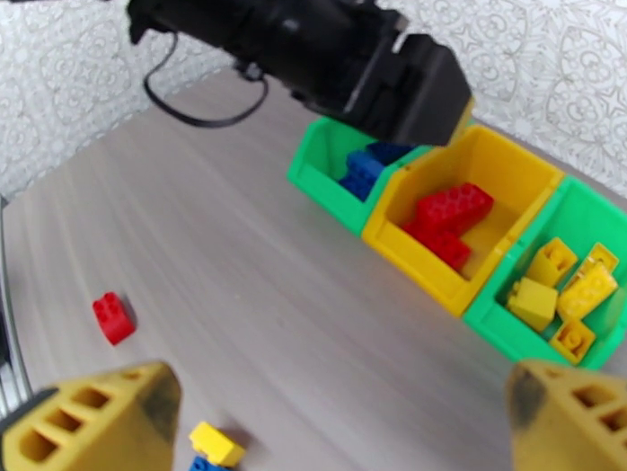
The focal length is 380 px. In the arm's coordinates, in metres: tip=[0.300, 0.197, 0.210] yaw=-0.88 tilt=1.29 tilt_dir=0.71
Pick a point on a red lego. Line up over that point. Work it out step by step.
Red lego: at (114, 321)
Going straight down, the gripper lands at: (362, 466)
Offset right in the picture ≈ -0.234 m
Offset up in the picture ≈ 0.106 m
Picture right, in the arm's axes = (cos(yaw), sin(yaw)) = (cos(-0.88), sin(-0.88)) = (0.637, -0.771)
Picture up, in the arm's axes = (-sin(yaw), cos(yaw)) = (0.771, 0.637)
Move = offset right · picture right + offset up · picture up = -0.234 · (0.637, -0.771) + 0.106 · (0.771, 0.637) = (-0.067, 0.248) m
Target = tip + move = (0.300, 0.197) + (-0.067, 0.248) = (0.233, 0.445) m
Length of the move = √((-0.067)² + 0.248²) = 0.257 m
Lined up already (within 0.02 m)? 0.257 ≥ 0.02, so no
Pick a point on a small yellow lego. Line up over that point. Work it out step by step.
Small yellow lego: at (531, 299)
Going straight down, the gripper lands at: (362, 466)
Offset right in the picture ≈ 0.148 m
Offset up in the picture ≈ 0.119 m
Picture right, in the arm's axes = (cos(yaw), sin(yaw)) = (cos(-0.88), sin(-0.88)) = (0.637, -0.771)
Picture up, in the arm's axes = (-sin(yaw), cos(yaw)) = (0.771, 0.637)
Move = offset right · picture right + offset up · picture up = 0.148 · (0.637, -0.771) + 0.119 · (0.771, 0.637) = (0.186, -0.038) m
Target = tip + move = (0.300, 0.197) + (0.186, -0.038) = (0.486, 0.159) m
Length of the move = √(0.186² + (-0.038)²) = 0.190 m
Lined up already (within 0.02 m)? 0.190 ≥ 0.02, so no
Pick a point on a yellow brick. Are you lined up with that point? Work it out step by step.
Yellow brick: at (553, 260)
Going straight down, the gripper lands at: (362, 466)
Offset right in the picture ≈ 0.184 m
Offset up in the picture ≈ 0.157 m
Picture right, in the arm's axes = (cos(yaw), sin(yaw)) = (cos(-0.88), sin(-0.88)) = (0.637, -0.771)
Picture up, in the arm's axes = (-sin(yaw), cos(yaw)) = (0.771, 0.637)
Move = offset right · picture right + offset up · picture up = 0.184 · (0.637, -0.771) + 0.157 · (0.771, 0.637) = (0.238, -0.042) m
Target = tip + move = (0.300, 0.197) + (0.238, -0.042) = (0.538, 0.155) m
Length of the move = √(0.238² + (-0.042)²) = 0.242 m
Lined up (within 0.02 m)? 0.242 ≥ 0.02, so no
